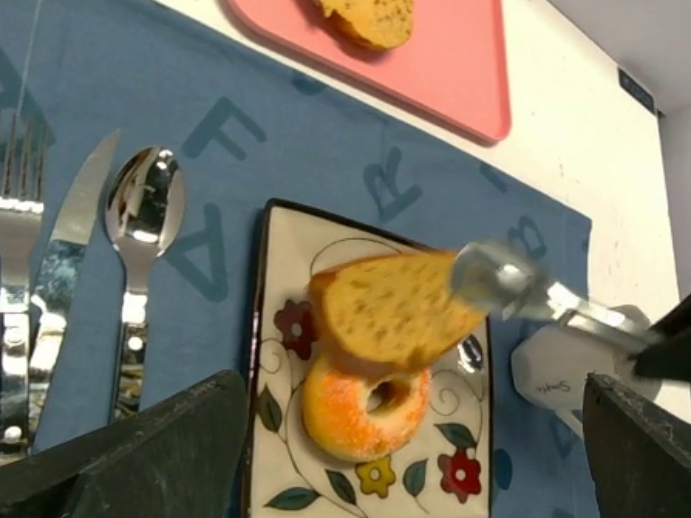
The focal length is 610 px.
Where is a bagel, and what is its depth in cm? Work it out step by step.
Position in the image: (356, 418)
Edges: (357, 461), (367, 383)
Span in pixels = sqrt((367 - 357)**2 + (461 - 383)**2) = 79 px
Real span ~ 4.9 cm
Distance = focal length * real span / span in pixels = 610 * 4.9 / 79 = 37.8 cm
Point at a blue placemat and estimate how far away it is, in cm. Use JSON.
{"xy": [229, 143], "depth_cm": 39.5}
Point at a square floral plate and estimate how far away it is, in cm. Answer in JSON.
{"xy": [279, 405], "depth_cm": 37.1}
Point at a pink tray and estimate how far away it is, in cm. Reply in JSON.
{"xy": [469, 65], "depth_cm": 59.5}
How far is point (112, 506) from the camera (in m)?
0.086
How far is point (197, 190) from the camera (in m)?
0.372
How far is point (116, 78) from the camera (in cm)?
34.9
